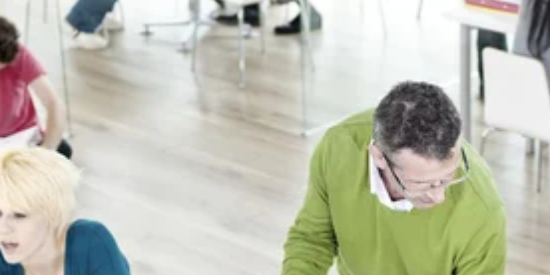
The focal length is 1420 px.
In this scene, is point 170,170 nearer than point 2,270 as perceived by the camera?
No

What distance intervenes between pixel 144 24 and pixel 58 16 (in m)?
1.16

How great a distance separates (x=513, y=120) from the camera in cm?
532

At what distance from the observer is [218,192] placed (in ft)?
19.7

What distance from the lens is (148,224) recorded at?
571 cm

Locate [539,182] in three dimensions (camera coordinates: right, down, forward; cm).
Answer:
(110, 19, 587)

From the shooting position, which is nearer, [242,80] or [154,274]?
[154,274]

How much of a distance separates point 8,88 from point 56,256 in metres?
2.64

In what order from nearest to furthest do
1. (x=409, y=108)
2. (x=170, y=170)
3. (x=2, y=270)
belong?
(x=409, y=108) → (x=2, y=270) → (x=170, y=170)

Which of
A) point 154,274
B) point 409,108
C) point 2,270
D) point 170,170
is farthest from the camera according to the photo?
point 170,170

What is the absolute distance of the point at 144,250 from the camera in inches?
215

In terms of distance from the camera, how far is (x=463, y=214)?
299 cm

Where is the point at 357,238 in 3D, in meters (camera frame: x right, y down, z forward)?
(0.19, 0.23, 3.22)

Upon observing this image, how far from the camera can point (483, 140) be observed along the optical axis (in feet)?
19.8

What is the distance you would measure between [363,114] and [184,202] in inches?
110

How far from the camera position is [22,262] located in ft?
10.8

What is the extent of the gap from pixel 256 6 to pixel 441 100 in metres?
5.16

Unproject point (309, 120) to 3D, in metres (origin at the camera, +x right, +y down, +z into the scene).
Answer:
(0.16, -0.08, 6.65)

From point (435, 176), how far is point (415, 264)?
1.38 feet

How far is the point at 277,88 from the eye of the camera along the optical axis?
23.3ft

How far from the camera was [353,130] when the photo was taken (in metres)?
3.14

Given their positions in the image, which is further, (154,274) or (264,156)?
(264,156)

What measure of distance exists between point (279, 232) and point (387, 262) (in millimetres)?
2377
